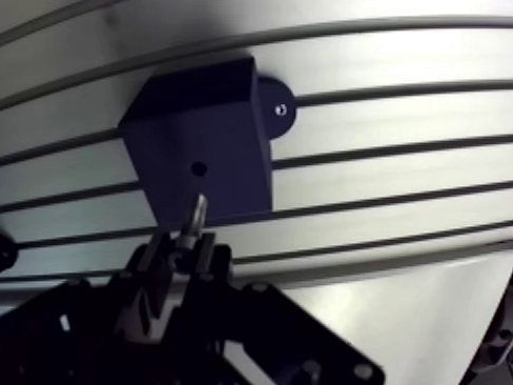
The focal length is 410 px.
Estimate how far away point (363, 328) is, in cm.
43.2
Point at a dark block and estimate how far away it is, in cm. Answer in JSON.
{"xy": [191, 128], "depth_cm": 21.0}
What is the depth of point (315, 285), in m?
0.38
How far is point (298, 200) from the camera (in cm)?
33.0
